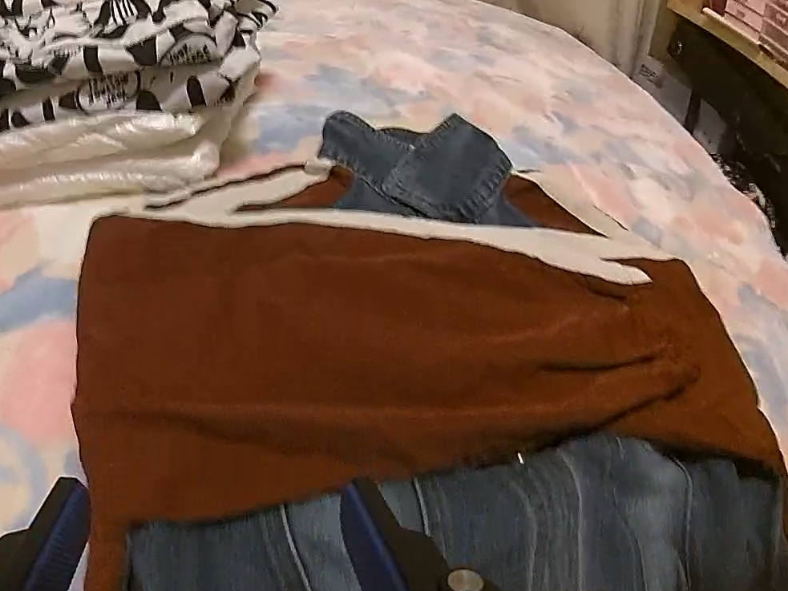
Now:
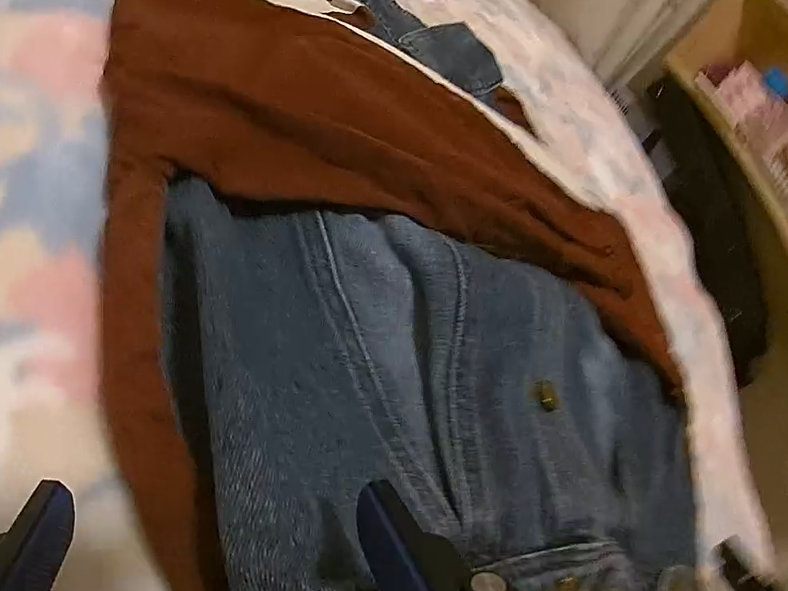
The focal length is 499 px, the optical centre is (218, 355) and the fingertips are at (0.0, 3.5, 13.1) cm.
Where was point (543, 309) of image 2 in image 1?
[545, 522]
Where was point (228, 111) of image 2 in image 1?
[180, 432]
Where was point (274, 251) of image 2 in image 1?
[242, 557]
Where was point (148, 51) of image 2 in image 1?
[102, 379]
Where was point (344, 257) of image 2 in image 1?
[309, 551]
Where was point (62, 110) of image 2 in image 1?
[46, 459]
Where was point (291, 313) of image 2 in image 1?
out of view
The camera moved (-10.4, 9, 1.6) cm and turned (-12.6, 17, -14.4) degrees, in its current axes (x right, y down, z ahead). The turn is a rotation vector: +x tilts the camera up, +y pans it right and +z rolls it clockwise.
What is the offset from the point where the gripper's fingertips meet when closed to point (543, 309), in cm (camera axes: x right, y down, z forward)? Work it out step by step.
Match in image 1: (545, 522)
Lens distortion: significant, but it mostly cancels in the depth
With the camera's turn undone = (545, 522) rotated by (12.6, -17, 14.4) degrees = (324, 441)
Disparity in x = 324 - 543 = -219 px
Pixels from centre = 324 - 218 = 106 px
Depth = (focal length · move right - pixels from centre · move ahead) / disparity = (499 · (-10.4) - 106 · 1.6) / (-219) = (-5189.6 - 169.6) / (-219) = -5359.2 / (-219) = 24.5 cm
Right of the camera ≈ 19.0 cm
Down from the camera ≈ -2.7 cm
Offset = (right, down, depth) - fingertips = (19.0, -2.7, 24.5) - (0.0, 3.5, 13.1) = (19.0, -6.2, 11.4) cm
Between the fingers? no
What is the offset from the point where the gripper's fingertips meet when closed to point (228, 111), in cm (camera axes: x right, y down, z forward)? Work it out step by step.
Match in image 1: (180, 432)
Lens distortion: significant, but it mostly cancels in the depth
With the camera's turn undone = (180, 432) rotated by (12.6, -17, 14.4) degrees = (19, 291)
Disparity in x = 19 - 228 = -209 px
Pixels from centre = 19 - 218 = -199 px
Depth = (focal length · move right - pixels from centre · move ahead) / disparity = (499 · (-10.4) - (-199) · 1.6) / (-209) = (-5189.6 - (-318.4)) / (-209) = -4871.2 / (-209) = 23.3 cm
Right of the camera ≈ 0.5 cm
Down from the camera ≈ -12.4 cm
Offset = (right, down, depth) - fingertips = (0.5, -12.4, 23.3) - (0.0, 3.5, 13.1) = (0.5, -15.9, 10.2) cm
Between the fingers? no
